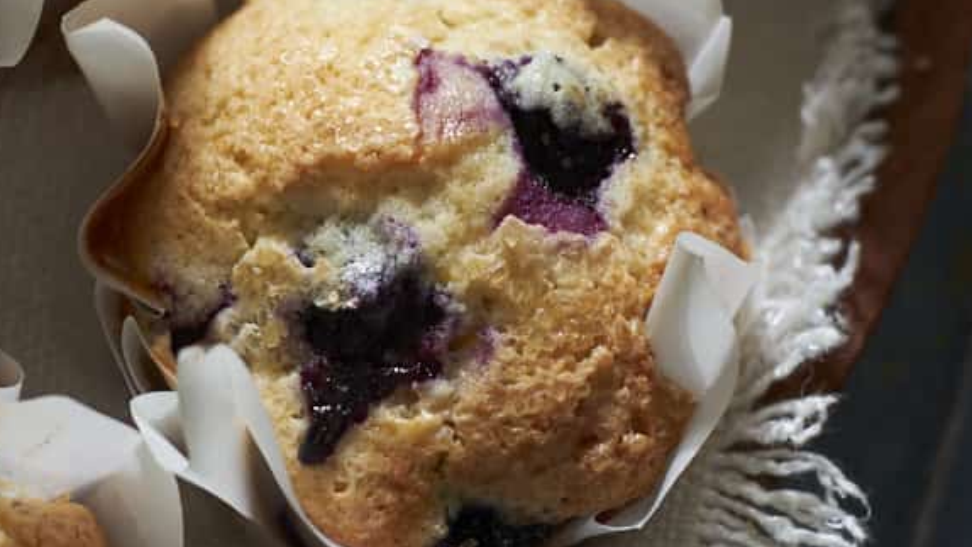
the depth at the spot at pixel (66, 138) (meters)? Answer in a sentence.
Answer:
Measured from the camera, the spot at pixel (66, 138) is 0.394 m away.
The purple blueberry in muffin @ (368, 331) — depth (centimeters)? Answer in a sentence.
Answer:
From the viewpoint of this photo, the purple blueberry in muffin @ (368, 331) is 36.0 cm away.
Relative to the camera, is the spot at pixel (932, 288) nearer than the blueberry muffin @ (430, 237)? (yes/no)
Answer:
No.
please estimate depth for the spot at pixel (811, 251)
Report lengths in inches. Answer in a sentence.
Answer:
The camera is separated from the spot at pixel (811, 251) by 15.5 in.
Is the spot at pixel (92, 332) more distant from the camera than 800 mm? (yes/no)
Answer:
No.
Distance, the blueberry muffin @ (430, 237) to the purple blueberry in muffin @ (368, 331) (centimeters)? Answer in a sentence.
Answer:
Between the blueberry muffin @ (430, 237) and the purple blueberry in muffin @ (368, 331), the distance is 1.3 cm.
